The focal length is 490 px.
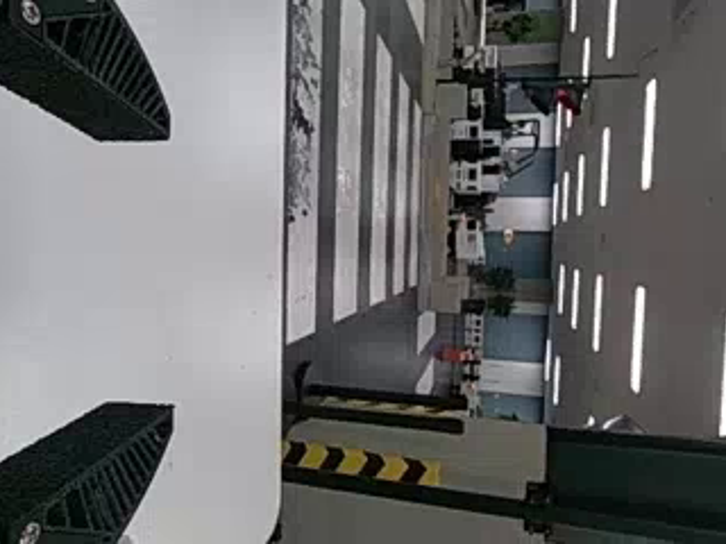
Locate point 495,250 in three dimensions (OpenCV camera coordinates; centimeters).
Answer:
(353.9, -57.9, 1324.5)

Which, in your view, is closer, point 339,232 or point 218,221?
point 218,221

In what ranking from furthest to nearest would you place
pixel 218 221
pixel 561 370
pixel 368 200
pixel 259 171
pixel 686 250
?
pixel 561 370, pixel 686 250, pixel 368 200, pixel 259 171, pixel 218 221

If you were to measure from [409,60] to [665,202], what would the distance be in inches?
121.14

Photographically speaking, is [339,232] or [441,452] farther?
[339,232]

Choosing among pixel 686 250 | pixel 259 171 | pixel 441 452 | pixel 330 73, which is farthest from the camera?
pixel 686 250

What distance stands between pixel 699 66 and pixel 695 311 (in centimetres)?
219.3

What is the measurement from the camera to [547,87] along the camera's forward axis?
5924 millimetres

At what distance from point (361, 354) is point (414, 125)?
2985 millimetres

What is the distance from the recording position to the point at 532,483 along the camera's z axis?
4.705 ft

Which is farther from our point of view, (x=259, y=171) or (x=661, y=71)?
(x=661, y=71)

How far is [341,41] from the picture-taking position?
3.094 metres

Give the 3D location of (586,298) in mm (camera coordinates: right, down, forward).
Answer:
(3993, 466, 8865)

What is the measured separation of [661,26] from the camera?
546.2 cm

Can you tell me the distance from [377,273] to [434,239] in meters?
2.964

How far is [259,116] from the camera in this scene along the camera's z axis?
534 millimetres

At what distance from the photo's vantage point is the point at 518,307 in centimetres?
1311.5

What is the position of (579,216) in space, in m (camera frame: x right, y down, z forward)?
(4.284, -1.104, 9.801)

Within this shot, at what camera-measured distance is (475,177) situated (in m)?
8.925

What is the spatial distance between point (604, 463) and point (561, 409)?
10.332 meters

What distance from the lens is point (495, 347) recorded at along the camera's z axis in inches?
526.81

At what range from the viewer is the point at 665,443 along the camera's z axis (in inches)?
53.78

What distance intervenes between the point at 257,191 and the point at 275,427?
28.5cm
